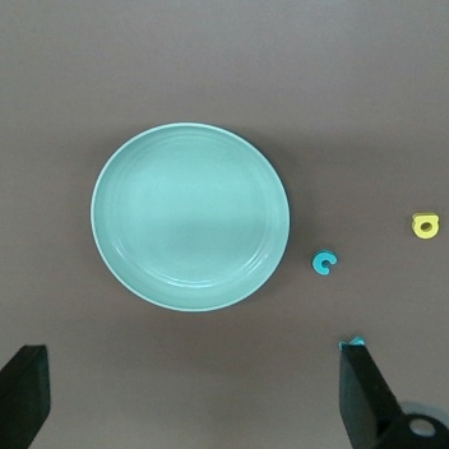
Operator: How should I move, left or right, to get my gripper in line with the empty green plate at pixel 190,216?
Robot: Left.
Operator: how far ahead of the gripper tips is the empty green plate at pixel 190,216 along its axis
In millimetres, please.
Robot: Roughly 348 mm.
